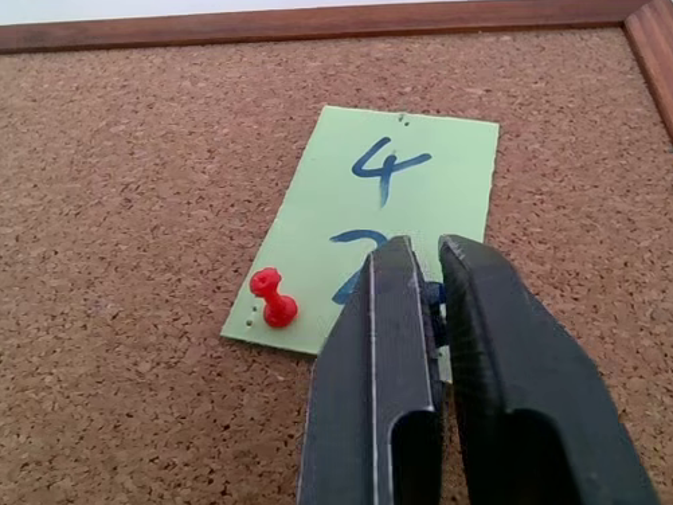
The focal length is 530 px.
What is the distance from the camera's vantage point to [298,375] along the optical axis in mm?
110

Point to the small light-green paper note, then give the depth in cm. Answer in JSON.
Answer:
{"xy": [374, 216], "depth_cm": 13.3}

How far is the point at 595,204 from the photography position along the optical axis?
0.422 ft

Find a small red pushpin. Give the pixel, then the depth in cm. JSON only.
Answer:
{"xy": [273, 296], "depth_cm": 10.9}

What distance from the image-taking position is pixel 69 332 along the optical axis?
0.122 metres

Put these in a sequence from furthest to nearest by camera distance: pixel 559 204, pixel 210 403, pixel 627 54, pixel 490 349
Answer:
pixel 627 54 → pixel 559 204 → pixel 210 403 → pixel 490 349

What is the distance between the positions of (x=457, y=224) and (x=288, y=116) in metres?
0.065

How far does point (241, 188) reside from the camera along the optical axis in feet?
0.471

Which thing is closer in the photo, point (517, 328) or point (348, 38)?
point (517, 328)

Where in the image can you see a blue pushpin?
(433, 298)

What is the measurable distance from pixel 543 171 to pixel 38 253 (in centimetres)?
13.3

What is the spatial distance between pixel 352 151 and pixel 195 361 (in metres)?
0.070

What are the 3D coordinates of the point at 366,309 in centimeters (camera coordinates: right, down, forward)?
(0.4, 0.8, 7.6)

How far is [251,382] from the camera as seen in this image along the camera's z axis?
0.111 metres

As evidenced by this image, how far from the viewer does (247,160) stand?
0.150 metres

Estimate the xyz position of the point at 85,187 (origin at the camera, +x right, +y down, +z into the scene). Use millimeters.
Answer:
(-71, -19, 150)

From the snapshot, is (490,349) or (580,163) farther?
(580,163)

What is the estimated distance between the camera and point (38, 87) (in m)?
0.183

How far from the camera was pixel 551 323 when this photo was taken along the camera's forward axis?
0.070 metres

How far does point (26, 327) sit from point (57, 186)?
46 millimetres
